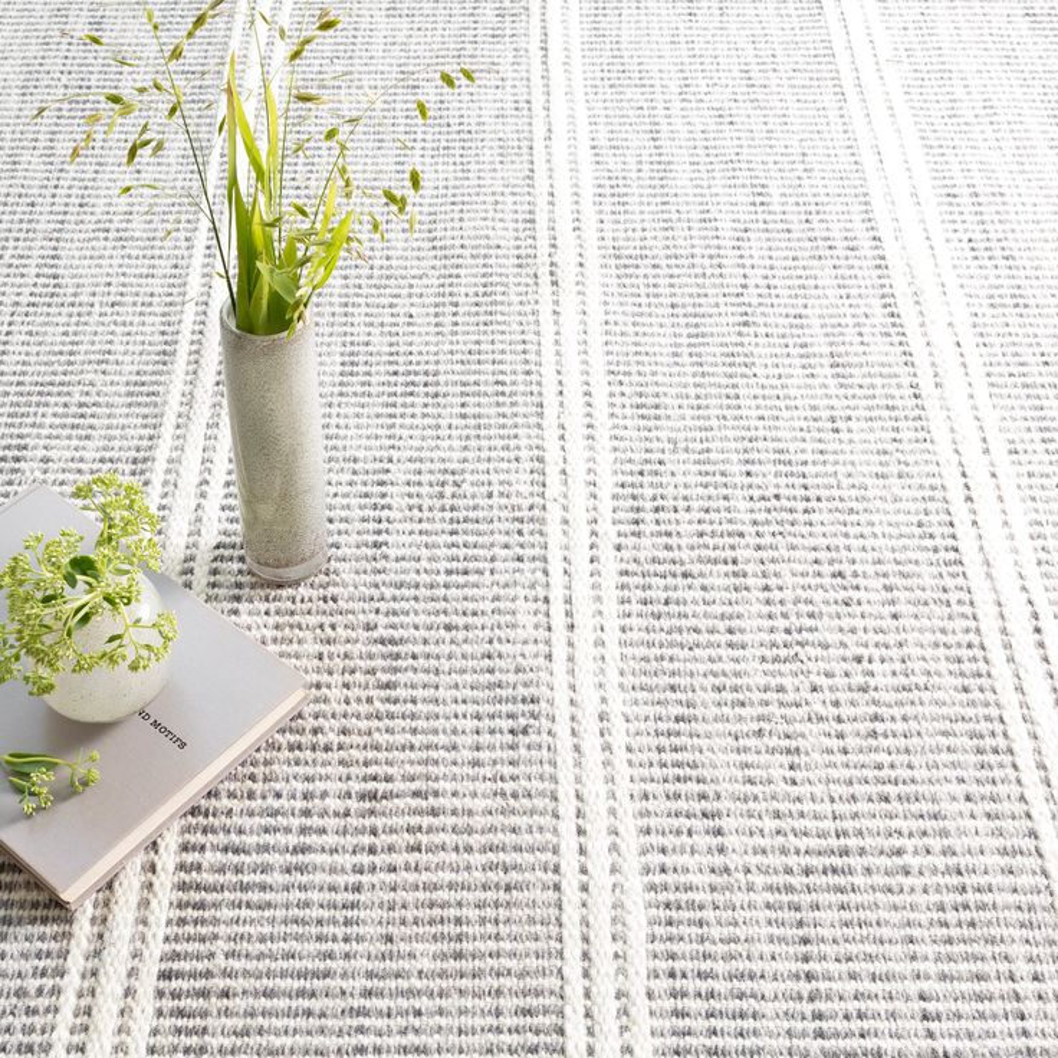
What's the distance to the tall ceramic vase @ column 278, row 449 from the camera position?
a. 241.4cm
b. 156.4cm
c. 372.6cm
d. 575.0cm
b
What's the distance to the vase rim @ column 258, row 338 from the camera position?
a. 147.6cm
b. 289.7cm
a
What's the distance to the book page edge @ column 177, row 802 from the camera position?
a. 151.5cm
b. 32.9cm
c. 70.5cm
a
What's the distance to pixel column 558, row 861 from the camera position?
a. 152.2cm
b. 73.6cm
a
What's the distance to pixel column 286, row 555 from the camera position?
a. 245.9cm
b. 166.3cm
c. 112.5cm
b
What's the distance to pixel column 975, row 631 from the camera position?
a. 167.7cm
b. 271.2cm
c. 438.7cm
a
